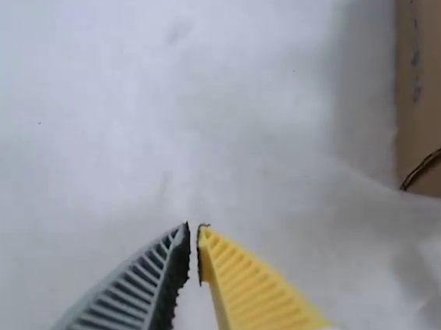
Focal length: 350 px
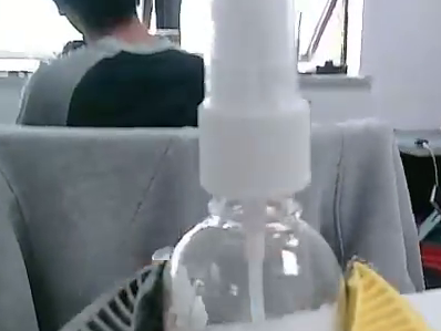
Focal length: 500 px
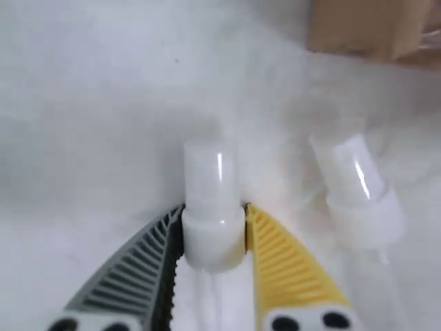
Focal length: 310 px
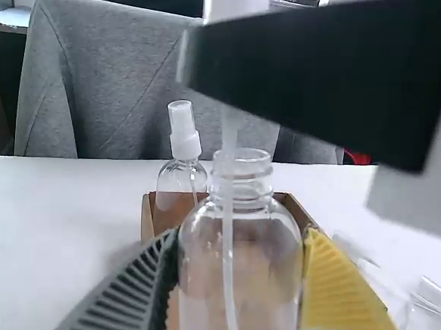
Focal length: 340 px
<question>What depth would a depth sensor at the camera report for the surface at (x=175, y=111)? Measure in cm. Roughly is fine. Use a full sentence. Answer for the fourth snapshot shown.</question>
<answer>The image puts the surface at (x=175, y=111) at a depth of 25 centimetres.</answer>
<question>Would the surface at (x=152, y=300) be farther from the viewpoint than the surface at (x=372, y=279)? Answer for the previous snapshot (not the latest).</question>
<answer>no</answer>
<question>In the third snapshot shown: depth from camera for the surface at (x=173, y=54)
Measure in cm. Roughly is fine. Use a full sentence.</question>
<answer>Along the camera's viewing axis, the surface at (x=173, y=54) is 11 centimetres out.</answer>
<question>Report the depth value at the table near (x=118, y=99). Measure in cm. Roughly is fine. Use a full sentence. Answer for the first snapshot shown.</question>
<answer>Measured from the camera, the table near (x=118, y=99) is 21 centimetres away.</answer>
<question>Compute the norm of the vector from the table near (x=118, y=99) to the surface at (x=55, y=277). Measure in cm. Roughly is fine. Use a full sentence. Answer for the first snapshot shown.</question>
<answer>A string stretched from the table near (x=118, y=99) to the surface at (x=55, y=277) would measure 10 centimetres.</answer>
